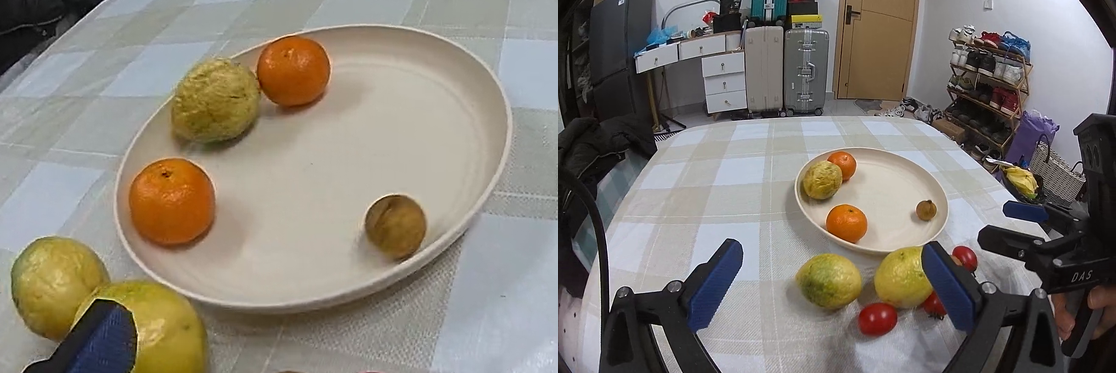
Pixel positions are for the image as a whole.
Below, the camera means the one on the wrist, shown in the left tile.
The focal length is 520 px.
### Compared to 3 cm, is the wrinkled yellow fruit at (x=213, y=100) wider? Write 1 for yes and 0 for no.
1

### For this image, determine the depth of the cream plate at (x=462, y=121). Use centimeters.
About 27.0 cm

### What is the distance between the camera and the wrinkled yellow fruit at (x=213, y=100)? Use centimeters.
About 27.5 cm

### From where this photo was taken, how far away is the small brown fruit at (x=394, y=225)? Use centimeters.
About 20.8 cm

